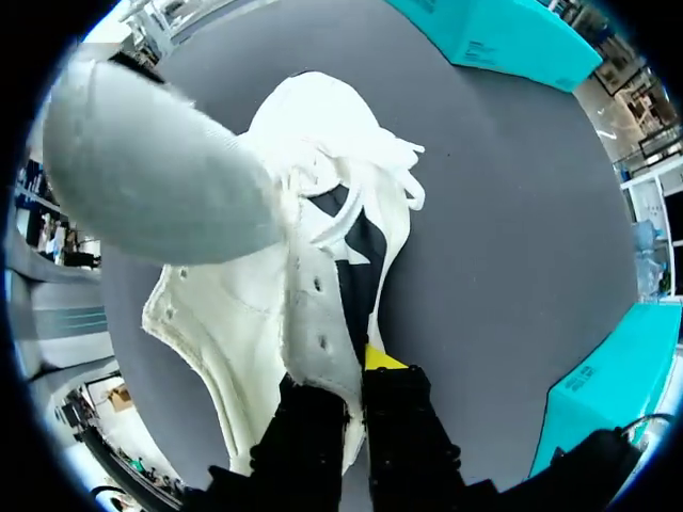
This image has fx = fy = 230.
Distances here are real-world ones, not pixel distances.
> Report the point-to-point distance between the point at 522,367 and the point at 540,270.
4.0 inches.
> how far is it the point at 423,202 to the point at 525,145
6.4 inches.
> How far is the point at 423,202 from me, looking through this camera?
7.1 inches.
